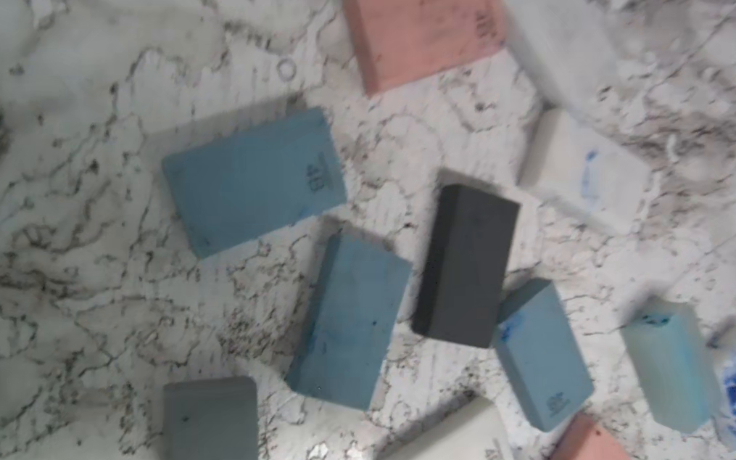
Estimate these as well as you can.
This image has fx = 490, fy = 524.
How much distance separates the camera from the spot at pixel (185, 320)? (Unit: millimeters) 123
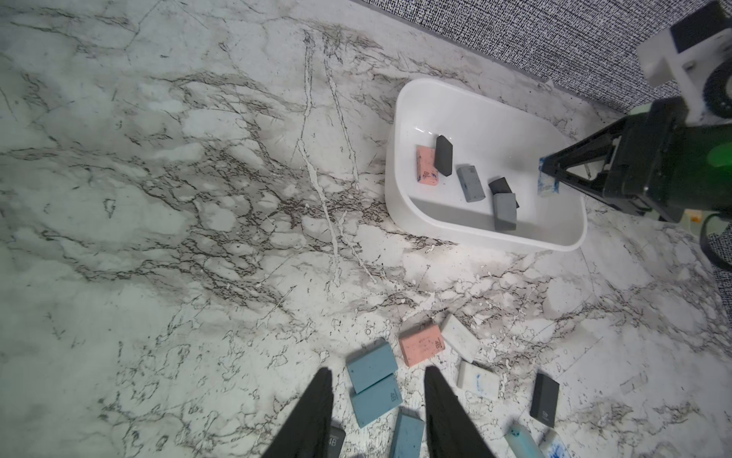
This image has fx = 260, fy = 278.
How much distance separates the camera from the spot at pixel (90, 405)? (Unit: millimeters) 177
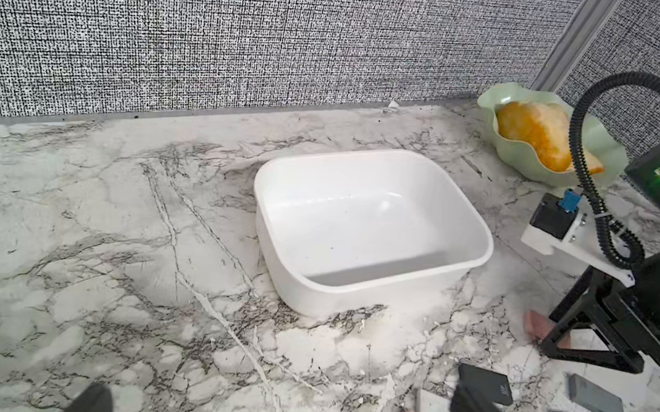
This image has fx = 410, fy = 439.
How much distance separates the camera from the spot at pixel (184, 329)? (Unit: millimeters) 358
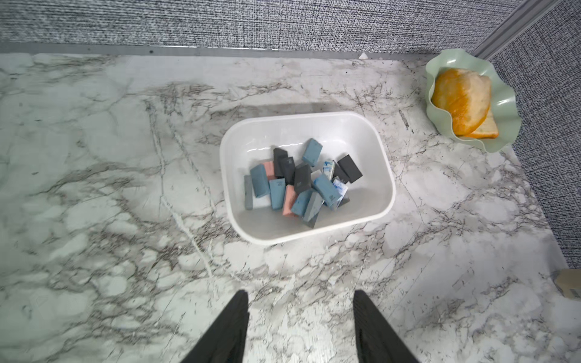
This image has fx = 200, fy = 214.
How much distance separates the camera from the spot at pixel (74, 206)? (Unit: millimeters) 259
